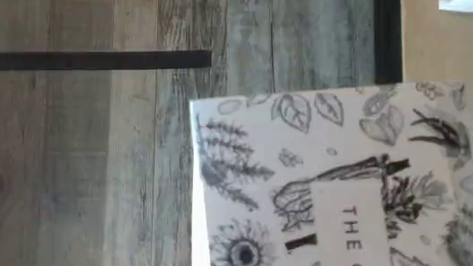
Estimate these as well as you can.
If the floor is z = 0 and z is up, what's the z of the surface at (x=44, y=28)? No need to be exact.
About 0 millimetres

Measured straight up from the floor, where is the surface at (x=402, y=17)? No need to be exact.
About 70 millimetres

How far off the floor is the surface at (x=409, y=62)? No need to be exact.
About 73 millimetres

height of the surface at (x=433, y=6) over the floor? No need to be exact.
About 74 millimetres

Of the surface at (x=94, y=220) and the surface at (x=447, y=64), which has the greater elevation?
The surface at (x=447, y=64)

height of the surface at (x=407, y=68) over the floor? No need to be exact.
About 72 millimetres

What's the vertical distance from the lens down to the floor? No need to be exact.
About 543 millimetres

